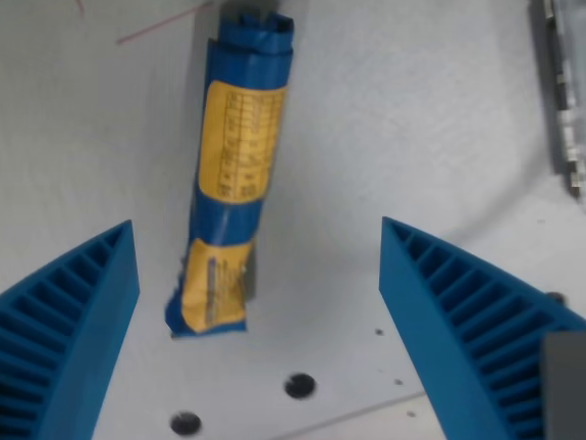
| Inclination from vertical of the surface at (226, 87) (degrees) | 53 |
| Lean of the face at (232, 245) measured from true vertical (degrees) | 74 |
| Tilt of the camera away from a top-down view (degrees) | 26 |
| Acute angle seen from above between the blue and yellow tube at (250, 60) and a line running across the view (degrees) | 80 |
